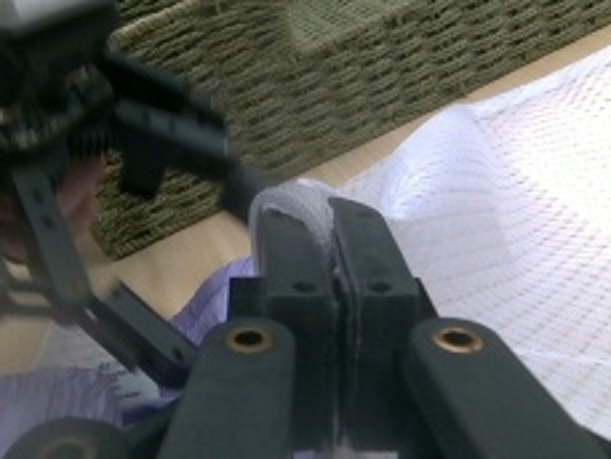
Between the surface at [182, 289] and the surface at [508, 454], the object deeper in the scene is the surface at [182, 289].
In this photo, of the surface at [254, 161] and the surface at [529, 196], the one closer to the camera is the surface at [529, 196].
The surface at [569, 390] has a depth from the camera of 22.1 centimeters.
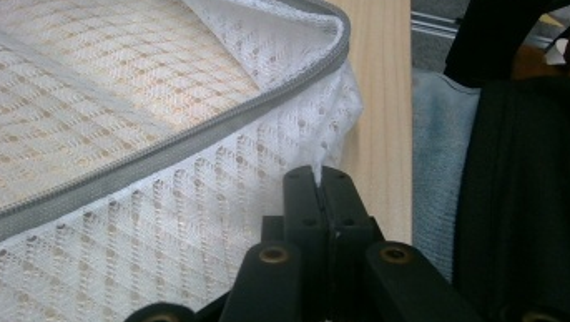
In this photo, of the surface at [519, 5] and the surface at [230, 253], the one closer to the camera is the surface at [230, 253].
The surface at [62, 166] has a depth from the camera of 11.3 centimeters.
